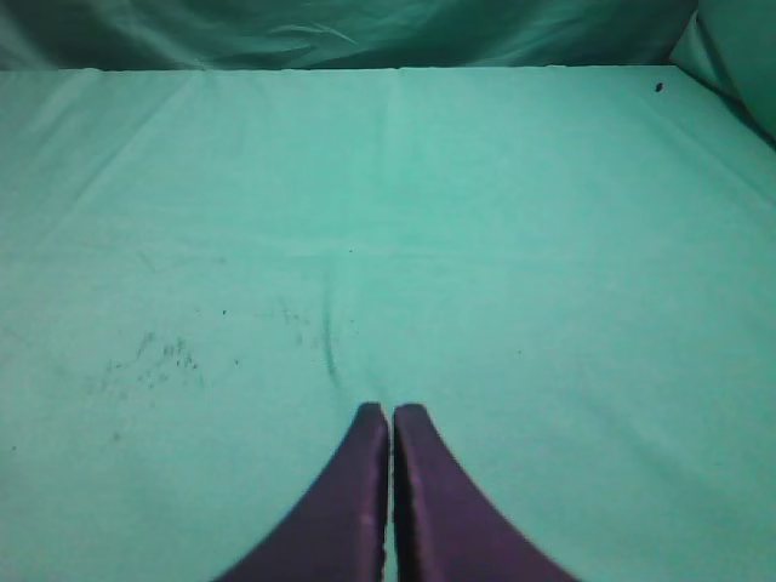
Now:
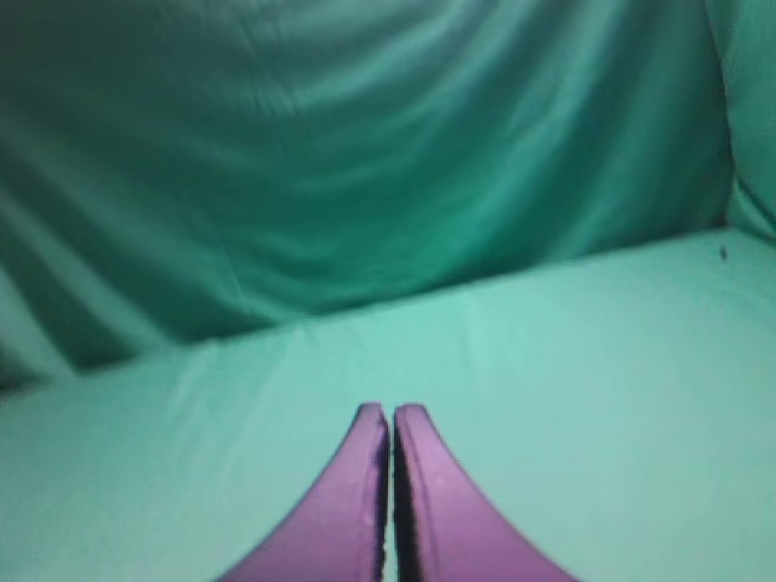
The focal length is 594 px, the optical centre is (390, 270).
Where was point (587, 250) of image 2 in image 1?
[527, 60]
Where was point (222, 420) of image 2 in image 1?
[97, 154]
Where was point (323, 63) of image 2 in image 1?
out of view
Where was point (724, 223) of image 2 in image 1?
[666, 60]
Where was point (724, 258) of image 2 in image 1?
[658, 92]
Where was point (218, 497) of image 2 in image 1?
[85, 229]
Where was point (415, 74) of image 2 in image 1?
out of view
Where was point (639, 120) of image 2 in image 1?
out of view
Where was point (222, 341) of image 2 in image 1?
[105, 72]
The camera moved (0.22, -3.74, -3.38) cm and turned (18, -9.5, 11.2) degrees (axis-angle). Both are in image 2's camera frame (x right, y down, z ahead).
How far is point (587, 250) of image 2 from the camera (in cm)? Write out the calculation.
Same point in image 1: (527, 60)
Lens distortion: small
Without the rotation = (527, 60) rotated by (-18, 9.5, -11.2) degrees = (597, 218)
Parallax in y = 218 − 250 = -32 px
Pixels from centre = 218 − 270 = -52 px
Depth = (focal length × move down − pixels from centre × move ahead) ÷ parallax = (594 × (-3.74) − (-52) × (-3.38)) ÷ (-32) = (-2221.56 − 175.76) ÷ (-32) = -2397.32 ÷ (-32) = 74.9 cm
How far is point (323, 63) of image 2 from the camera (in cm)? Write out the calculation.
Same point in image 1: out of view, so can't triangulate
Depth by eye ≈ 68.2 cm
